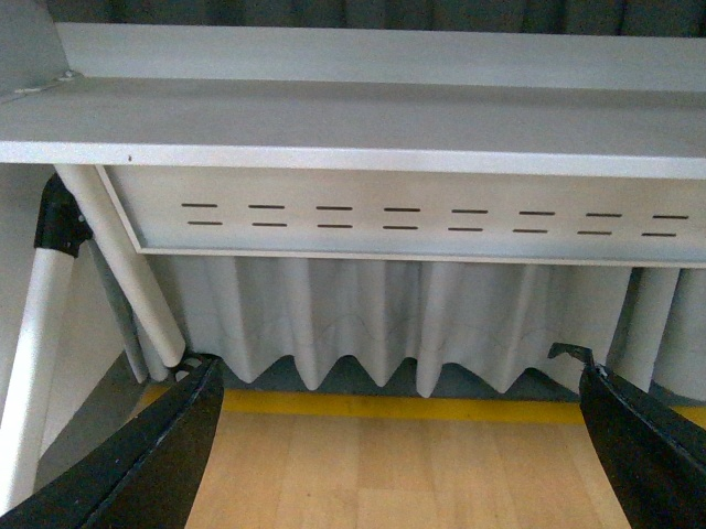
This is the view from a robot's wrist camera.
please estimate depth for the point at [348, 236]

24.4 in

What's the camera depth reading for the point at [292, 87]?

21.9 in

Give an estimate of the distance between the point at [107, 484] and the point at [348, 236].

22.1 in

